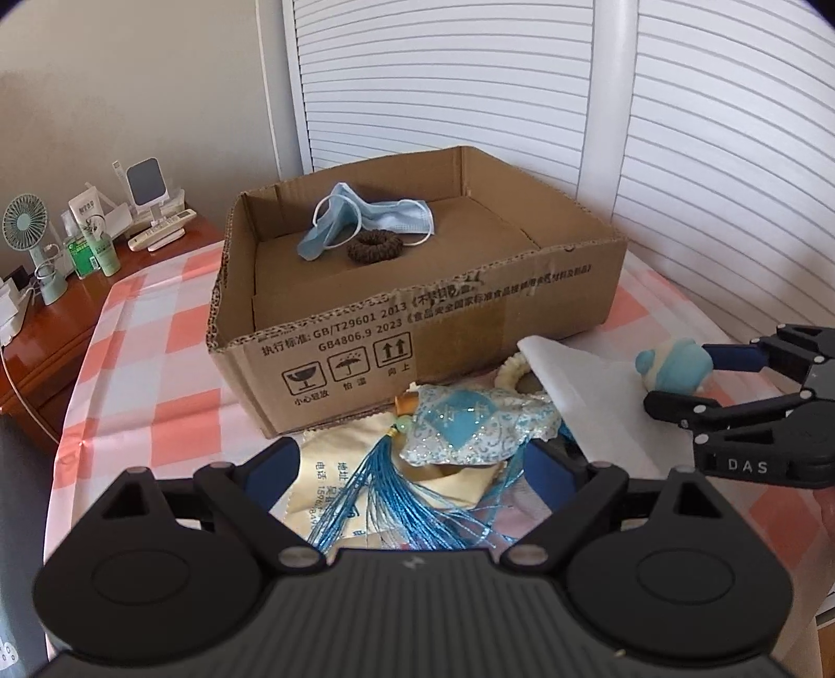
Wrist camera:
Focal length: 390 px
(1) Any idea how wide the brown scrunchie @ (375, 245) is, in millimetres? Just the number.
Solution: 47
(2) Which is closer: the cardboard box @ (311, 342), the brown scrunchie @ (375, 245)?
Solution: cardboard box
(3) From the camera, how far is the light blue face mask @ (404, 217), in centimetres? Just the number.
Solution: 35.3
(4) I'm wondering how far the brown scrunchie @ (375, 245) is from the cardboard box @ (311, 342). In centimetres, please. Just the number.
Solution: 16.2
